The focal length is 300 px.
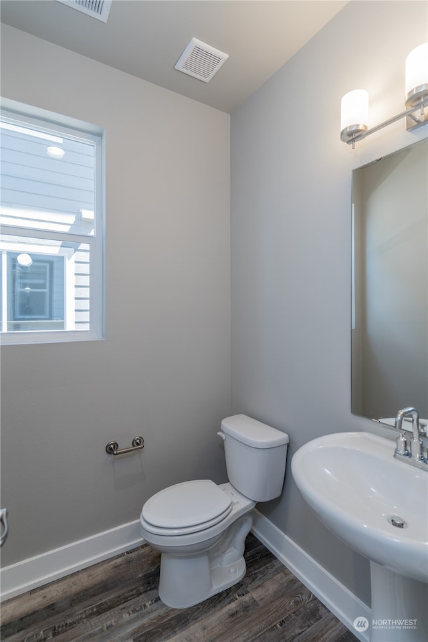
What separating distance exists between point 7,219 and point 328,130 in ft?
5.29

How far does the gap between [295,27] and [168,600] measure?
8.93 ft

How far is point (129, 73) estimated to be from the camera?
172 centimetres

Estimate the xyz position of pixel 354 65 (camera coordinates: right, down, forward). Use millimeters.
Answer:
(593, -1083, 1290)

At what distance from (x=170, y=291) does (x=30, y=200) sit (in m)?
0.87

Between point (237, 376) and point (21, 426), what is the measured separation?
4.08ft

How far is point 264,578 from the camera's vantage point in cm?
155

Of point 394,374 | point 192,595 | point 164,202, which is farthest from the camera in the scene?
point 164,202

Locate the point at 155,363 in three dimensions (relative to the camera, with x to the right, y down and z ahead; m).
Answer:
(-0.35, 0.26, 1.83)

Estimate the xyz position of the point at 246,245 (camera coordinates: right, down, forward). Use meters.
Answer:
(0.21, -0.49, 1.96)

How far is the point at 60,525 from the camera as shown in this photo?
158 centimetres

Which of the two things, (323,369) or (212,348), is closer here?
(323,369)

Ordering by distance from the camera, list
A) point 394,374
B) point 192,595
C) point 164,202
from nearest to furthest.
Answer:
1. point 394,374
2. point 192,595
3. point 164,202

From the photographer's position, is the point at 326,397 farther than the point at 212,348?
No

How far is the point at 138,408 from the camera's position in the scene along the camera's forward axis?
5.84 feet

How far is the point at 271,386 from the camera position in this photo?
1.76 meters

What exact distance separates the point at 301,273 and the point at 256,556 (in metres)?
1.58

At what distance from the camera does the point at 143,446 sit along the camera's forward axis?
1.78m

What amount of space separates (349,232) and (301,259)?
0.92ft

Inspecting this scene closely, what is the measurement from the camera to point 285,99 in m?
1.64

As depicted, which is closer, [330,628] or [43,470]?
[330,628]

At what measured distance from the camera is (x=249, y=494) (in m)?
1.62

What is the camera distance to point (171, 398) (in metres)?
1.89
